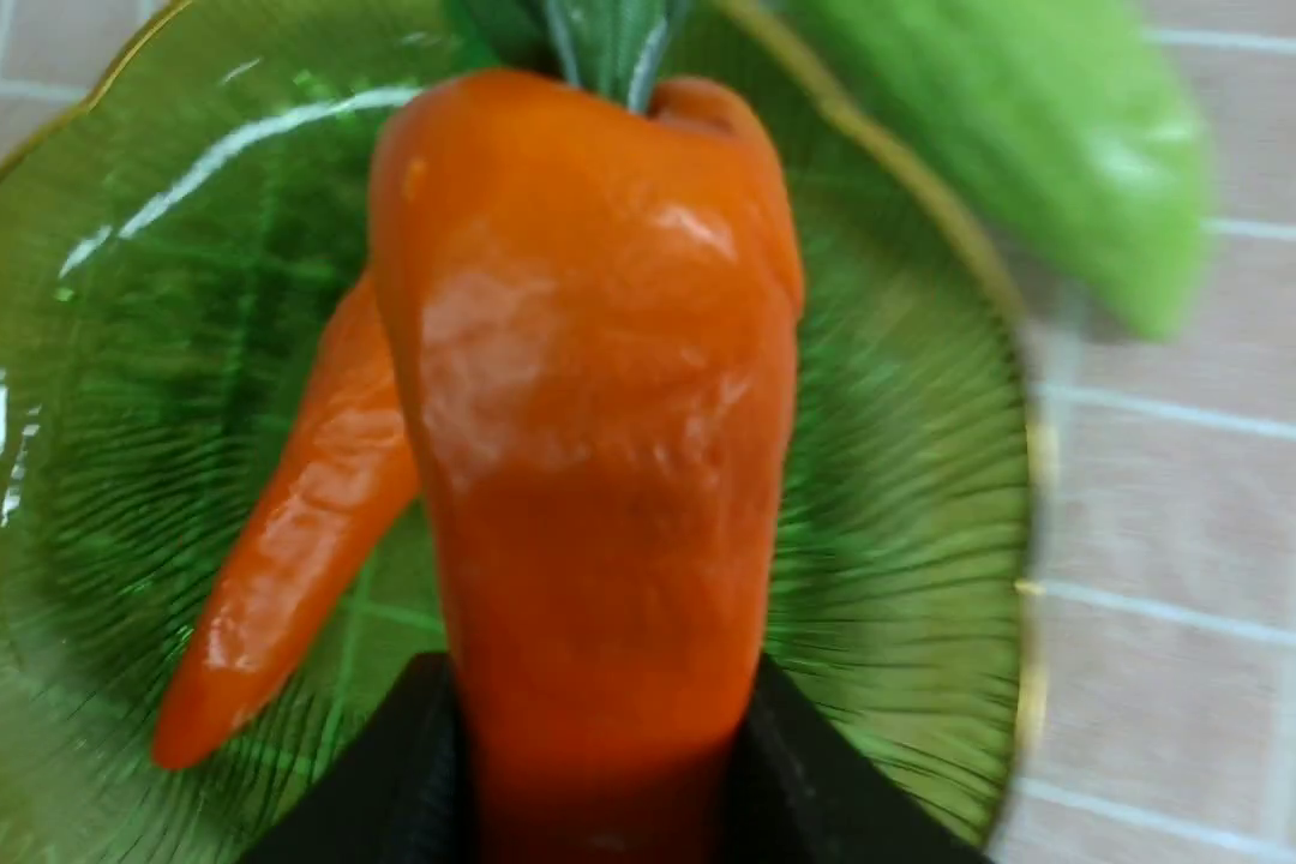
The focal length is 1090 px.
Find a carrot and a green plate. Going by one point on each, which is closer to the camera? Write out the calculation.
Carrot: pixel (339, 493), depth ≈ 20.1 cm
Green plate: pixel (151, 262), depth ≈ 22.9 cm
Comparison: 20.1 < 22.9
Closer: carrot
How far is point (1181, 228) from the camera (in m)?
0.176
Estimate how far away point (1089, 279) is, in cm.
18.3
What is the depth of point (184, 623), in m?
0.232
